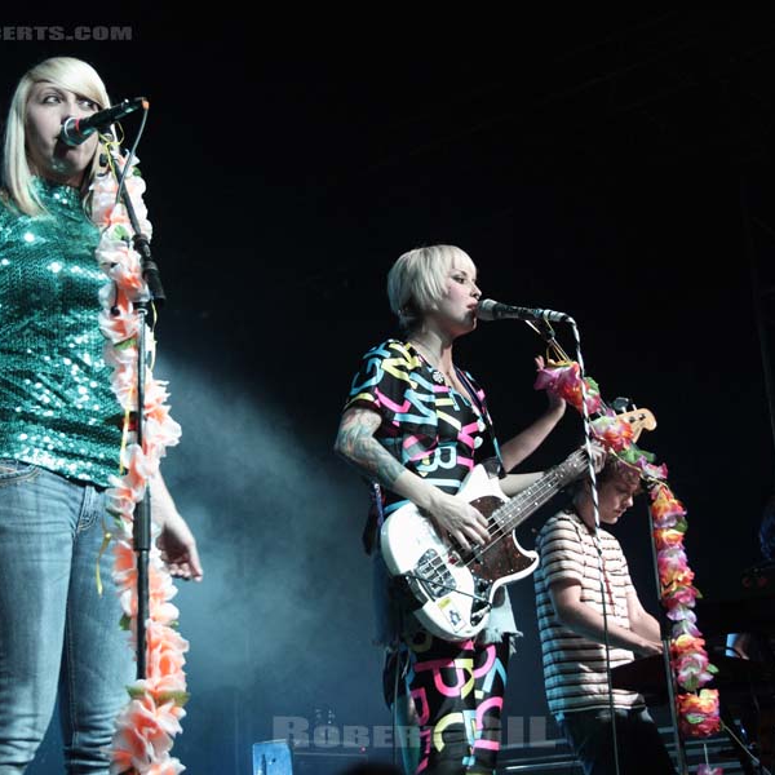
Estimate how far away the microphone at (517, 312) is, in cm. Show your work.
Edges: (476, 312), (570, 315)
True size across the line of sight: about 30.8 cm
Size in the image = sqrt((570 - 476)^2 + (315 - 312)^2) = 94 px
Focal length: about 1120 px
Distance from the camera = focal length * true size / size in the image = 1120 * 30.8 / 94 = 367.0 cm
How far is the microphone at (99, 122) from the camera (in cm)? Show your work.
Edges: (59, 138), (147, 100)
True size across the line of sight: about 20.1 cm
Size in the image = sqrt((147 - 59)^2 + (138 - 100)^2) = 96 px
Distance from the camera = focal length * true size / size in the image = 1120 * 20.1 / 96 = 234.5 cm
